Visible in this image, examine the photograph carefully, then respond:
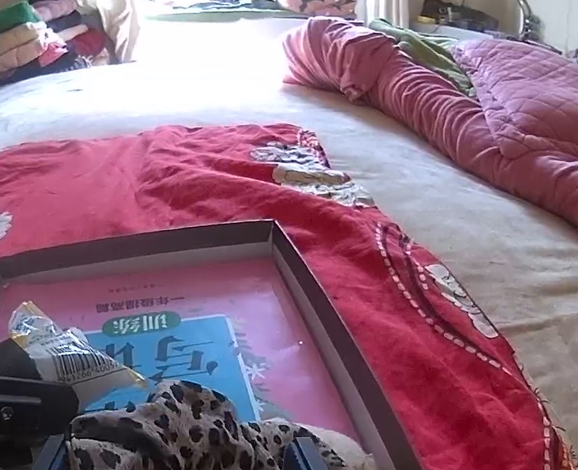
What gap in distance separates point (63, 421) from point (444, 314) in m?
0.246

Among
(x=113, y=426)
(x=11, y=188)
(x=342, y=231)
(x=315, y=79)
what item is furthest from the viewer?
(x=315, y=79)

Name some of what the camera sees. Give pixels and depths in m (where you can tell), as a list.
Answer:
- red flowered blanket (122, 185): 0.483 m
- pink quilt (550, 142)

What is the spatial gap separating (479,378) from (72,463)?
0.776 feet

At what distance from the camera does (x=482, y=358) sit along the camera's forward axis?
10.07 inches

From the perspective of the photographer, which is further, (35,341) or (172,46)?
(172,46)

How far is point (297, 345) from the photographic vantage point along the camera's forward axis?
0.880ft

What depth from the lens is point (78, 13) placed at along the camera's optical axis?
87.24 inches

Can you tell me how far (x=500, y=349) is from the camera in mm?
266

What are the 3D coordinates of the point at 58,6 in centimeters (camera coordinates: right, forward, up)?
(-115.5, 200.0, 136.0)

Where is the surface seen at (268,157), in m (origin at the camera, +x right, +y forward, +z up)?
(-0.024, 0.582, 0.103)

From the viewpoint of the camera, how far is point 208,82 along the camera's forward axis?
3.706ft

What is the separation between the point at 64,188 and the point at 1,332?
0.284 meters

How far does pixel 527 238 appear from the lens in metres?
0.447

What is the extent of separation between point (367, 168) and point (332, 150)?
0.079 metres

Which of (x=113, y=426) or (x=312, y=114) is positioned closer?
(x=113, y=426)

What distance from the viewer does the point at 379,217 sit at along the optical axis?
0.439 m

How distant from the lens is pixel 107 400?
14.1cm
